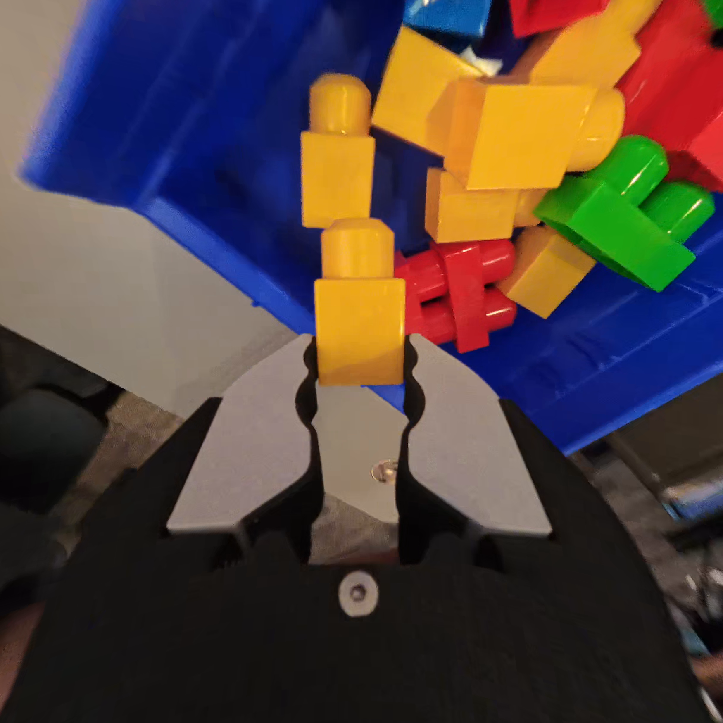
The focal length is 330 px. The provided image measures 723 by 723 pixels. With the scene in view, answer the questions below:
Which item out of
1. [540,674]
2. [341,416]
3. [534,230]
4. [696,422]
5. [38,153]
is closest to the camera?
[540,674]

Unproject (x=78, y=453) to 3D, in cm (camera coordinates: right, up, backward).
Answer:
(-26.3, -8.6, -31.0)

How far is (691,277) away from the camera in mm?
152

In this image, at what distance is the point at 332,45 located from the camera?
15.1cm

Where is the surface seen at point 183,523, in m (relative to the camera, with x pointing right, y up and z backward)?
(-0.033, -0.030, -0.062)

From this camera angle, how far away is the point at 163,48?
91 mm

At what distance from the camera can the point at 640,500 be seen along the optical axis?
1626 millimetres

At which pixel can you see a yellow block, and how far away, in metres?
[359,310], 0.115 metres

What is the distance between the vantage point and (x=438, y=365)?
10.6 cm

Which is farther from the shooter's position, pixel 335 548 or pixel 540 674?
pixel 335 548

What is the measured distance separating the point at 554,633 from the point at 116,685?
56mm

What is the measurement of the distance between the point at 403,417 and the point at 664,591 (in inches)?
124.41

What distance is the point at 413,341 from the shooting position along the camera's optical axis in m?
0.12

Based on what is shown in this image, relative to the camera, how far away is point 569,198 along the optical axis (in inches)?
5.60

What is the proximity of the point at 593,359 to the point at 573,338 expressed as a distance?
18 millimetres

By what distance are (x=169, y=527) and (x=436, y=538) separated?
4.9 cm

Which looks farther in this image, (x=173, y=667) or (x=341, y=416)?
(x=341, y=416)

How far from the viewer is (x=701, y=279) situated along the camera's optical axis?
0.15m

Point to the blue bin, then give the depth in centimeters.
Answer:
(206, 108), 12.7 centimeters
